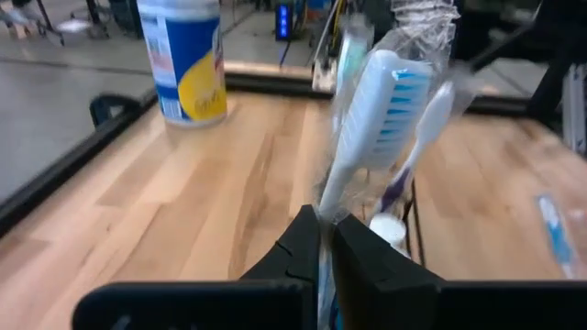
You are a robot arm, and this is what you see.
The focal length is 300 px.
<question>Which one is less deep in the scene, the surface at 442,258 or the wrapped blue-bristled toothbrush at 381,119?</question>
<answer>In the depth comparison of the surface at 442,258 and the wrapped blue-bristled toothbrush at 381,119, the closer one is the wrapped blue-bristled toothbrush at 381,119.</answer>
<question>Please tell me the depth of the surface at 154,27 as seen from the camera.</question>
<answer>In this image, the depth of the surface at 154,27 is roughly 41.4 centimeters.</answer>
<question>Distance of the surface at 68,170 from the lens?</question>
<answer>From the viewpoint of this photo, the surface at 68,170 is 39.6 centimeters away.</answer>
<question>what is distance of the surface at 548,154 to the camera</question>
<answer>Measured from the camera, the surface at 548,154 is 51.9 centimeters away.</answer>
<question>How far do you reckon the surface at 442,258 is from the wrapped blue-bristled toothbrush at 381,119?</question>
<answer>Measured in 3D, the distance from the surface at 442,258 to the wrapped blue-bristled toothbrush at 381,119 is 29.6 centimeters.</answer>
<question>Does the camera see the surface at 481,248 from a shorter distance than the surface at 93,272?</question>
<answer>Nope</answer>
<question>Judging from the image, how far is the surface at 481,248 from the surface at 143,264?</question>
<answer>The surface at 481,248 and the surface at 143,264 are 36.9 centimeters apart.</answer>
